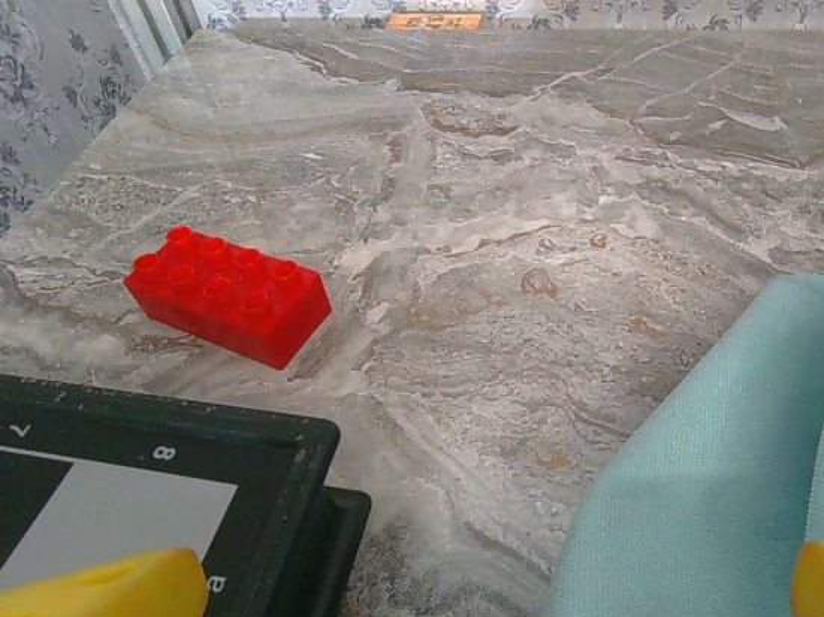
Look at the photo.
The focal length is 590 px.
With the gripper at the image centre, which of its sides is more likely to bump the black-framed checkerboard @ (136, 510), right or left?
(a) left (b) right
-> (a) left
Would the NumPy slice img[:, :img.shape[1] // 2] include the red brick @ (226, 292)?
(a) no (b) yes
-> (b) yes
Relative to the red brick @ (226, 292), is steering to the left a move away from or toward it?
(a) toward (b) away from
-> (a) toward
